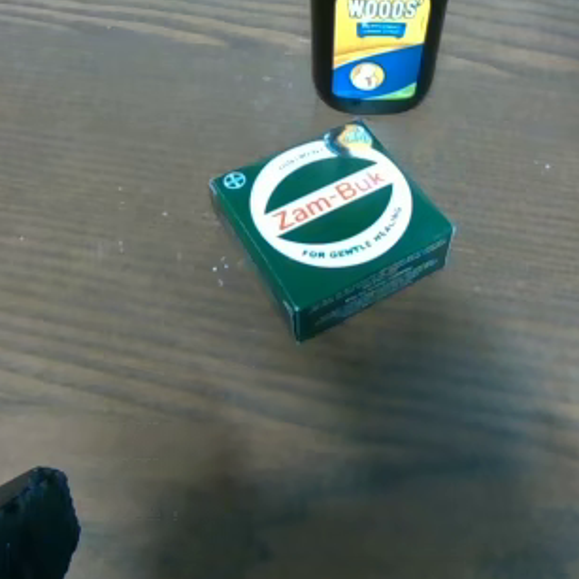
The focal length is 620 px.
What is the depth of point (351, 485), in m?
0.190
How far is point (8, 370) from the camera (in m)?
0.206
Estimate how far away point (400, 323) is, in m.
0.219
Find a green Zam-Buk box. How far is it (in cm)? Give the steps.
Pixel: (342, 231)
Edges: (253, 263), (407, 179)
Apparent size = sqrt((407 - 253)^2 + (263 - 179)^2) = 175 px
True size: about 6.3 cm
Depth = focal length * true size / apparent size = 620 * 6.3 / 175 = 22.3 cm
